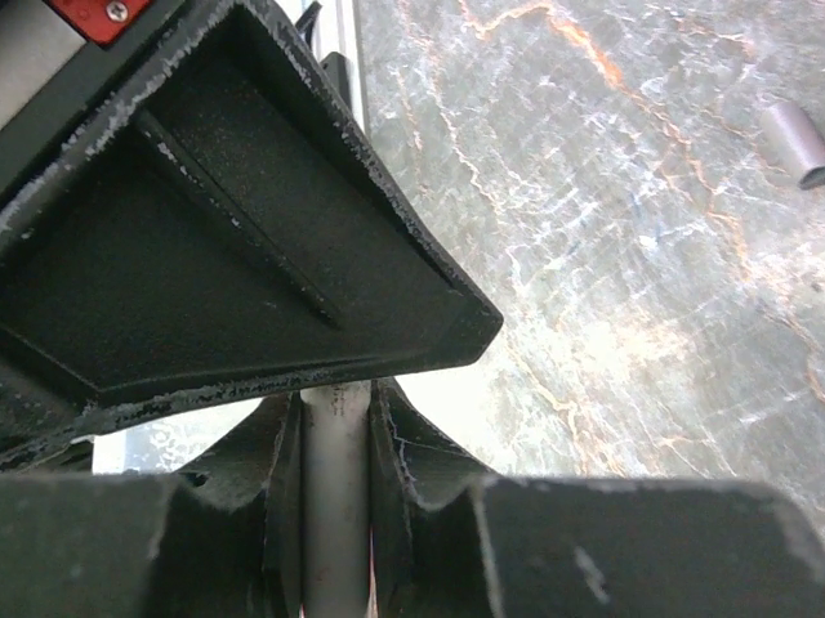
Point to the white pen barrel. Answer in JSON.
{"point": [335, 502]}
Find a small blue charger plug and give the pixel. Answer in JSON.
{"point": null}
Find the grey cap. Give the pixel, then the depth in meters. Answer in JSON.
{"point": [802, 143], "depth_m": 0.193}
